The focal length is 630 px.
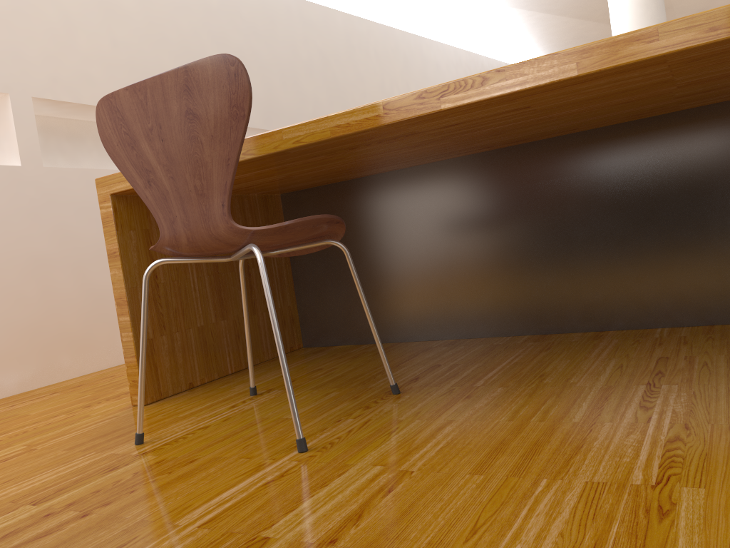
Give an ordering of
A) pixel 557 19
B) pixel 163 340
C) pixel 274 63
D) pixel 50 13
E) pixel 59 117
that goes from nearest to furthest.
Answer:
pixel 163 340 < pixel 50 13 < pixel 59 117 < pixel 274 63 < pixel 557 19

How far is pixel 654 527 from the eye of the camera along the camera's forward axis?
0.66 m

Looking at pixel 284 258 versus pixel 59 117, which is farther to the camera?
pixel 59 117

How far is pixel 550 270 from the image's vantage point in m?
1.82

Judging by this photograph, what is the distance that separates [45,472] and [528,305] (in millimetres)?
1305

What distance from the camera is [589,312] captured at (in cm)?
178

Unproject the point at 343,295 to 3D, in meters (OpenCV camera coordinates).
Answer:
(-0.07, 0.07, 2.17)

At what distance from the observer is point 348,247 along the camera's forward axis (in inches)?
84.3

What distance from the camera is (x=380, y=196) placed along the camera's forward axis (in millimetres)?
2060

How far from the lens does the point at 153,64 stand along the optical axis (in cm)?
286

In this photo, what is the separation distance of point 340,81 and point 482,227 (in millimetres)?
2712

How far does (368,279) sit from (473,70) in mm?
5260

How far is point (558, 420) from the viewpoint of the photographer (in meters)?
1.05

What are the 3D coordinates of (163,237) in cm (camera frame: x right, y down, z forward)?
(-39, -7, 124)

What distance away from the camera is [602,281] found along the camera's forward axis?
5.75ft

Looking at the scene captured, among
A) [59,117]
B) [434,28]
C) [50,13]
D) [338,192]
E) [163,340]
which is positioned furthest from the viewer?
[434,28]

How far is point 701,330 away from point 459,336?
677mm

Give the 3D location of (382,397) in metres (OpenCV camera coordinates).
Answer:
(0.04, 0.27, 1.38)

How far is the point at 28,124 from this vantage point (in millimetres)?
2309

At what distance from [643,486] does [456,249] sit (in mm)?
1241

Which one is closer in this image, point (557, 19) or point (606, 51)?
point (606, 51)

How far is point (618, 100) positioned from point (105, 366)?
2.07 m
